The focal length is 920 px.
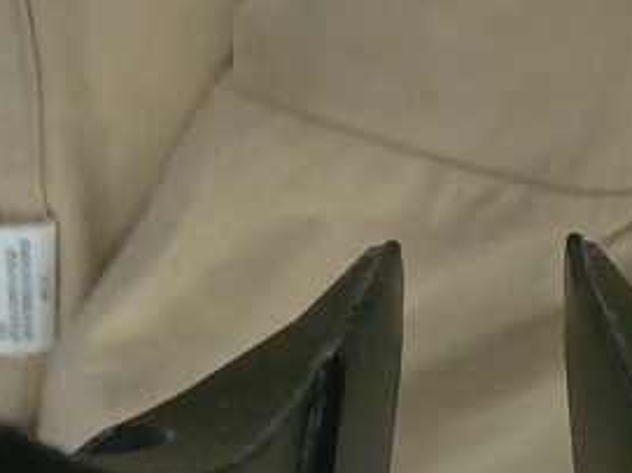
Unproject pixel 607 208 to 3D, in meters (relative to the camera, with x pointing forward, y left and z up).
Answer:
(0.206, -0.068, 0.006)

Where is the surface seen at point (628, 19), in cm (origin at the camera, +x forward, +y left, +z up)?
(19.2, -6.9, 4.8)

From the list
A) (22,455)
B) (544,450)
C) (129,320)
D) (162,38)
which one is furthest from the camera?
(544,450)

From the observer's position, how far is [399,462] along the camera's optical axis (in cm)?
23.1

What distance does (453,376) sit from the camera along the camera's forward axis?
221 mm

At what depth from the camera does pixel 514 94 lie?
196mm

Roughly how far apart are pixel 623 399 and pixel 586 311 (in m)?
0.032

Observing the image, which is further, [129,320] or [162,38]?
[129,320]

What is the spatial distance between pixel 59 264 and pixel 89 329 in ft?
0.052

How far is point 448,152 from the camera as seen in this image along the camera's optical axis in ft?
0.651

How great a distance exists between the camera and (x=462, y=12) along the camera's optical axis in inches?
7.42

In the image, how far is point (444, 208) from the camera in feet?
0.665

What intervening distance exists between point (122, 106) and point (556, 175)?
0.094 metres

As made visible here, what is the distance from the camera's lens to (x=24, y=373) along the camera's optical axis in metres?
0.215

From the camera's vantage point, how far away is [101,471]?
0.045 metres

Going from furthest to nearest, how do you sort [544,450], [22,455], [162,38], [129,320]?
[544,450], [129,320], [162,38], [22,455]

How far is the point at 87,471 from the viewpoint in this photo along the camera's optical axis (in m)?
0.045

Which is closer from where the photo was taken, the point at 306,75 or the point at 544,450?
the point at 306,75

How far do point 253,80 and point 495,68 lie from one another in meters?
0.051

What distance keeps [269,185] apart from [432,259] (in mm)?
40

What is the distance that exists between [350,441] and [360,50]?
110mm

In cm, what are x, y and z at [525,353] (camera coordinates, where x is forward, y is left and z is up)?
(22.1, -5.1, -2.8)
